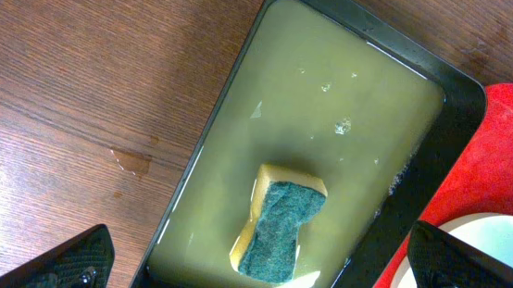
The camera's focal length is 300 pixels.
The horizontal offset in the image from the tool tip to the sponge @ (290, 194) is 0.02 m to the right.
From where the picture was taken, the red tray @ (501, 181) is about 0.30 m away.
The approach depth from the fingertips to the sponge is about 0.12 m.
The side of the gripper that the red tray is on is the right.
